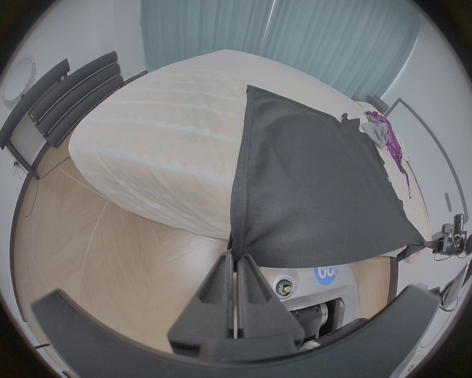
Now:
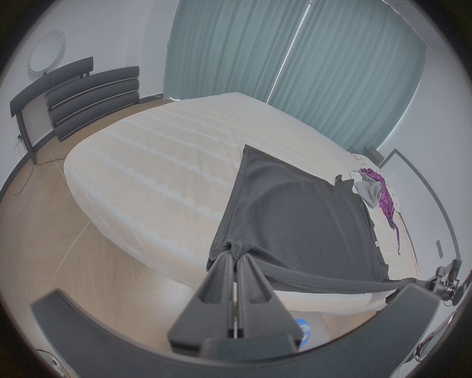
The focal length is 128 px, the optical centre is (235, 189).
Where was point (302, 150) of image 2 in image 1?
[305, 92]
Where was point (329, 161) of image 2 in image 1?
[333, 103]
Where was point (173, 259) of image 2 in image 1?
[198, 185]
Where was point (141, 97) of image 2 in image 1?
[125, 79]
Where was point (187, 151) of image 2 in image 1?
[192, 96]
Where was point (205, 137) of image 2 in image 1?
[206, 84]
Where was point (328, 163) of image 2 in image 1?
[333, 105]
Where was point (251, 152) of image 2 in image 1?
[255, 91]
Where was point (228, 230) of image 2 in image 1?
[249, 149]
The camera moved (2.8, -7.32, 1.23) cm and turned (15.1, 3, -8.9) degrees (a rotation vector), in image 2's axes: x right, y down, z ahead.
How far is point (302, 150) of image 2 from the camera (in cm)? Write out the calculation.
Same point in image 1: (305, 92)
Lens distortion: too large to triangulate
Estimated depth: about 54.0 cm
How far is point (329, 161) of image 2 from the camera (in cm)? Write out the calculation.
Same point in image 1: (333, 103)
Lens distortion: too large to triangulate
Estimated depth: about 60.5 cm
